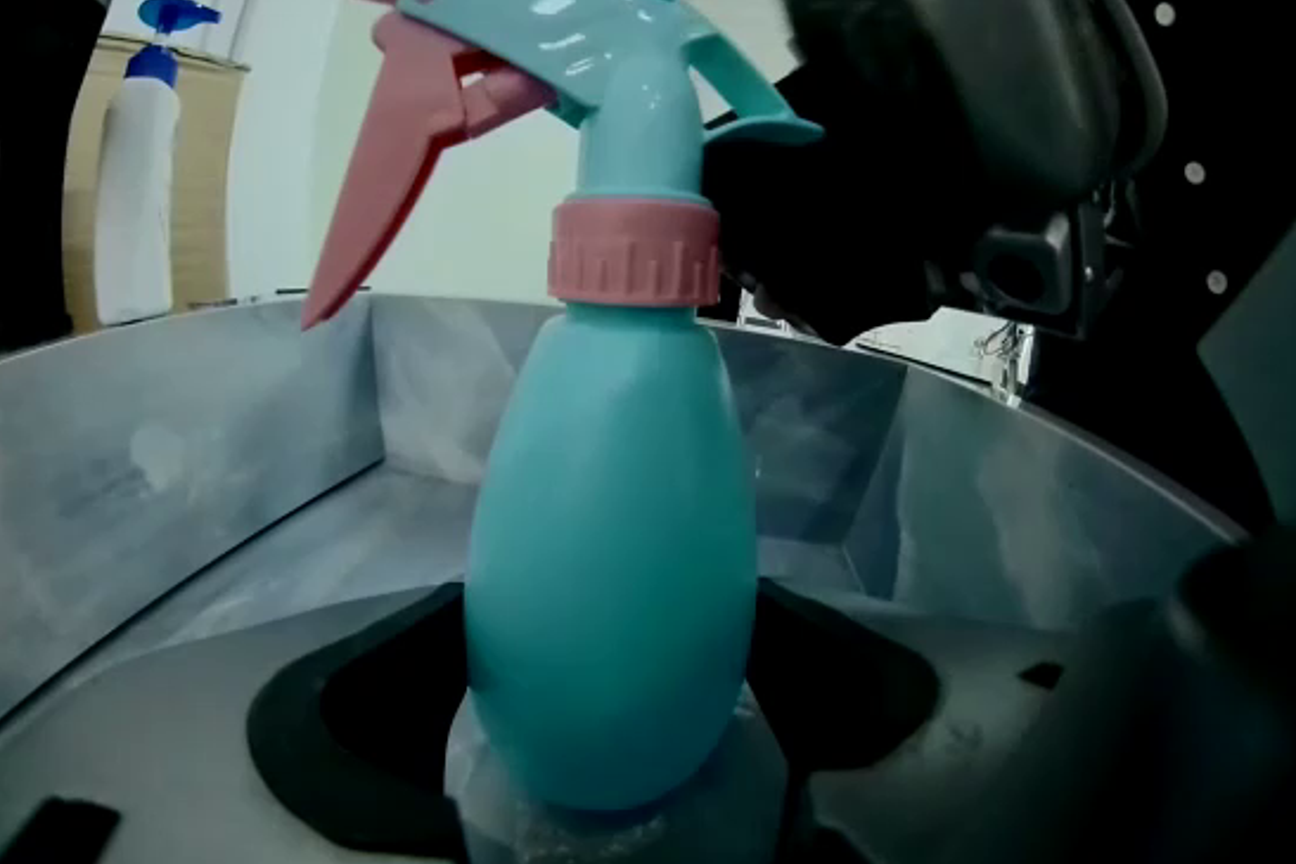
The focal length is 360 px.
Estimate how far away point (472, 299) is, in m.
0.201
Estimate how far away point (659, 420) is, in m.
0.059
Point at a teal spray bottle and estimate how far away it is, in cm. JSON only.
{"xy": [612, 566], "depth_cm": 5.6}
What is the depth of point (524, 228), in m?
0.773
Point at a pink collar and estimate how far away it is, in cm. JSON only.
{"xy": [636, 252], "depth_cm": 5.7}
